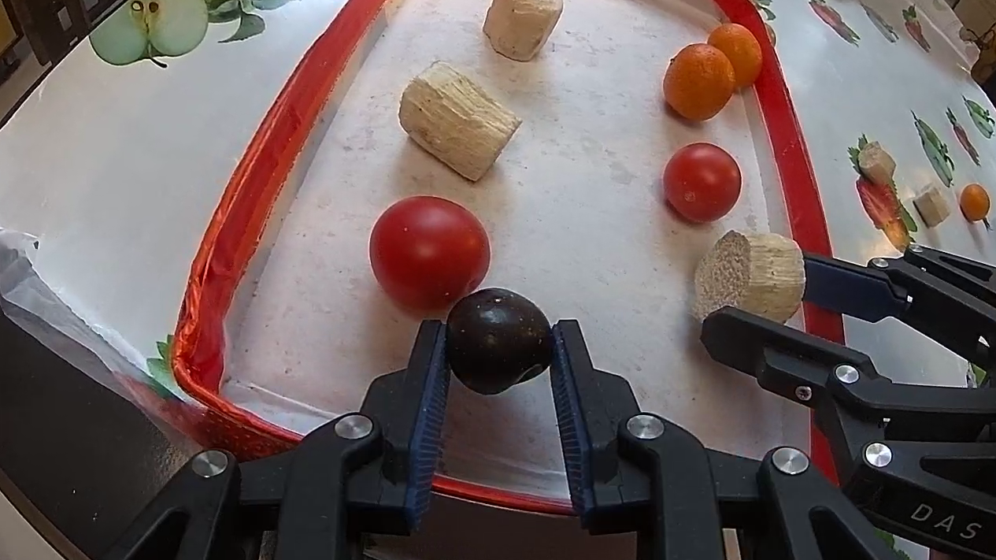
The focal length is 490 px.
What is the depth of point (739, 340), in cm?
12.5
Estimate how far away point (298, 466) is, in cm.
6.6
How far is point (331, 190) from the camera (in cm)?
15.4
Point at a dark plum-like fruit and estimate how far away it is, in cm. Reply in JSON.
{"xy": [498, 334], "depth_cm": 11.1}
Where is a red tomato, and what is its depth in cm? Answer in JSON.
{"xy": [427, 245], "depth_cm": 12.3}
